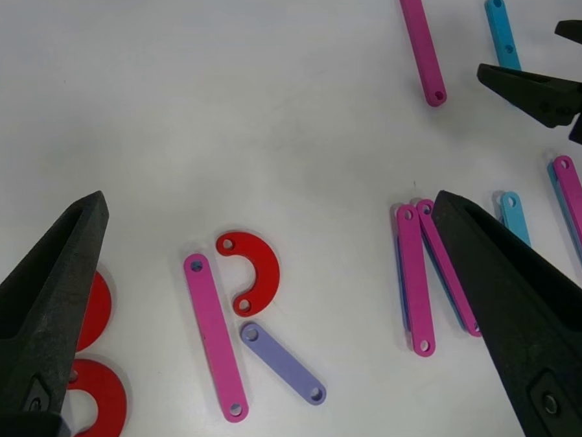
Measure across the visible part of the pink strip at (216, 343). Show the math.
True size ≈ 13.0 cm
Opposite edges: (193, 255), (238, 421)
Apparent size = √((238 - 193)² + (421 - 255)²) = 172 px
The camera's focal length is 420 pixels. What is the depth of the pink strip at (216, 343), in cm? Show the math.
Depth = focal length · true size / apparent size = 420 · 13.0 / 172 = 31.7 cm
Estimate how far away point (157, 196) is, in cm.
33.7
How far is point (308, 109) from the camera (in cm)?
37.5
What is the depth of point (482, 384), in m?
0.366
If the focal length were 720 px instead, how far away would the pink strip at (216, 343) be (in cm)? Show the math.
Depth = focal length · true size / apparent size = 720 · 13.0 / 172 = 54.4 cm
